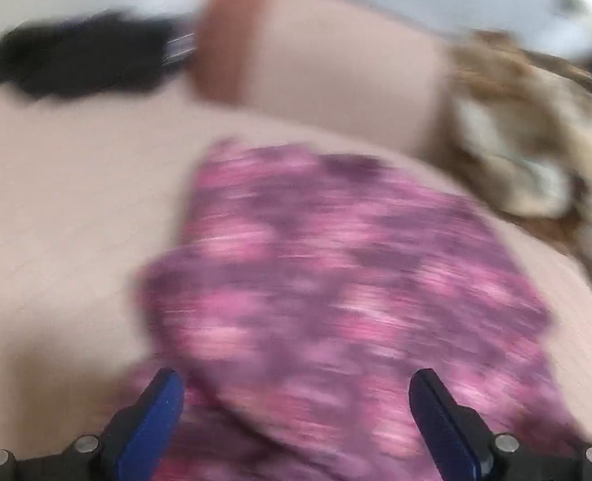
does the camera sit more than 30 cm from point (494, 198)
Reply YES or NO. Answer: YES
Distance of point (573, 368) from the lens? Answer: 30.3 cm from the camera.
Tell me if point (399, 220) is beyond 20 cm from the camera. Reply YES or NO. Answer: YES
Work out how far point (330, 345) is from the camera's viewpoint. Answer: Roughly 23.1 cm.
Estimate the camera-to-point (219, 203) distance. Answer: 25.4 cm.
